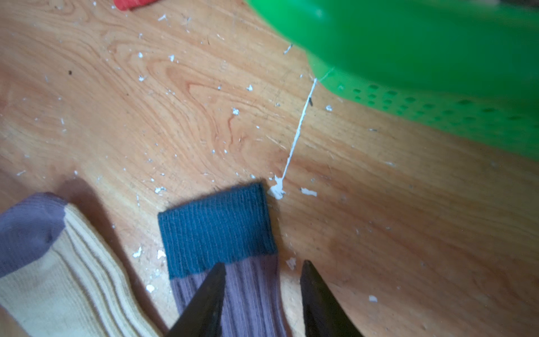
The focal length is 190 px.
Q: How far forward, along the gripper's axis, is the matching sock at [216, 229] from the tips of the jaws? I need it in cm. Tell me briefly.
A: It's 2.9 centimeters.
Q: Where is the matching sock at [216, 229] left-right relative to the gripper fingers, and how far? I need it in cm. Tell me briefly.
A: Roughly 3.1 centimeters left.
